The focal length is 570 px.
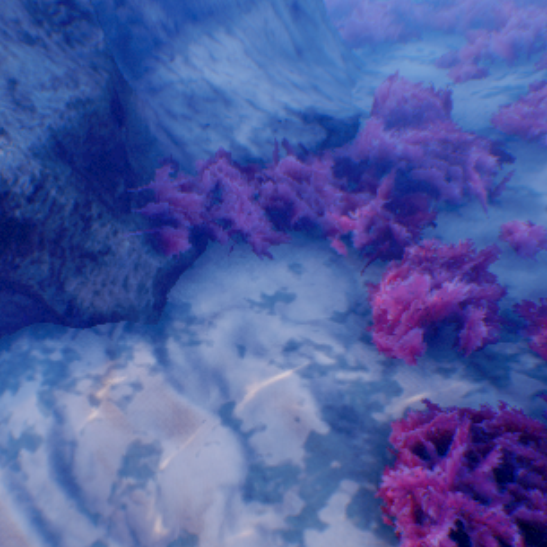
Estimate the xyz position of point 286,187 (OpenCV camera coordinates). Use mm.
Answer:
(92, -803, 5804)

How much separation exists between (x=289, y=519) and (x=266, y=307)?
202 centimetres

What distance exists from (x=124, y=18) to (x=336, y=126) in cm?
280

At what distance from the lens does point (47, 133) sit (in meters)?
4.40

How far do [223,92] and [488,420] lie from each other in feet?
17.0

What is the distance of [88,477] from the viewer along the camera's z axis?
14.0 ft

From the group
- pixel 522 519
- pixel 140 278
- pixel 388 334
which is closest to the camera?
pixel 522 519

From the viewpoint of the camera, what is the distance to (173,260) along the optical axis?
5393 millimetres

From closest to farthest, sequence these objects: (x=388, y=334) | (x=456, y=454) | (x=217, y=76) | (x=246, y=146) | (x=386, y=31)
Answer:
1. (x=456, y=454)
2. (x=388, y=334)
3. (x=246, y=146)
4. (x=217, y=76)
5. (x=386, y=31)

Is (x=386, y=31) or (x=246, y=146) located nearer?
(x=246, y=146)

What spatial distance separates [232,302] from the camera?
5.25m

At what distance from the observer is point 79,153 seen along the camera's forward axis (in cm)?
474

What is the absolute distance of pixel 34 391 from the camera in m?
4.84

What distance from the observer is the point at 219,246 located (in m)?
5.76

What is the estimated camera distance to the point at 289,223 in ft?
19.6

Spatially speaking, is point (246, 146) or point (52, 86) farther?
point (246, 146)

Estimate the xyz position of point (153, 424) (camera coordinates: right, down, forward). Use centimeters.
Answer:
(-99, 124, 448)

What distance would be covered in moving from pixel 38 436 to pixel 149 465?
1119mm

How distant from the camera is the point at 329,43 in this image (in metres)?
9.48

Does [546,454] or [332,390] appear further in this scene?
[332,390]

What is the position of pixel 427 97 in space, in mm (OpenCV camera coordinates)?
(1778, -2023, 7408)

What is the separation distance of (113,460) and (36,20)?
3.65 m

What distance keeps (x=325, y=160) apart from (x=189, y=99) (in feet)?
6.45
